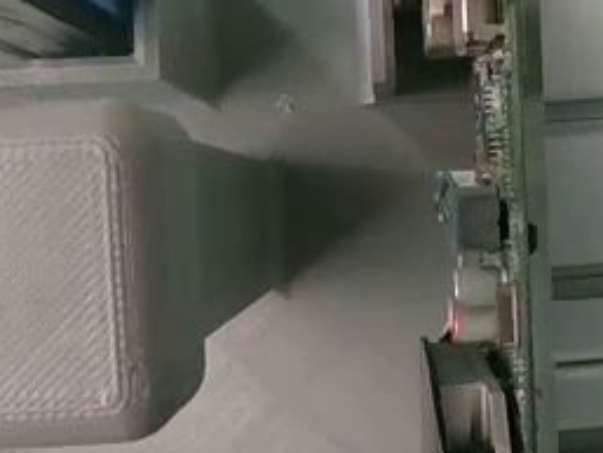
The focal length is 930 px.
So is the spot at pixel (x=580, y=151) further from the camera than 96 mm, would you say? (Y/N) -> Y.
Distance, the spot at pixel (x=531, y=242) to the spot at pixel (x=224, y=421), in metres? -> 0.11 m.
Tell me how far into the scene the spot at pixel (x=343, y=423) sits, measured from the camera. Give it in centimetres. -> 22 cm.
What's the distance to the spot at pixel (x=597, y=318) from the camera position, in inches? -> 8 in.
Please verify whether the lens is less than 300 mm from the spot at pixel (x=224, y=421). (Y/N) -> Y.
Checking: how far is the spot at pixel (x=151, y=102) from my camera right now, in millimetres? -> 217 mm.
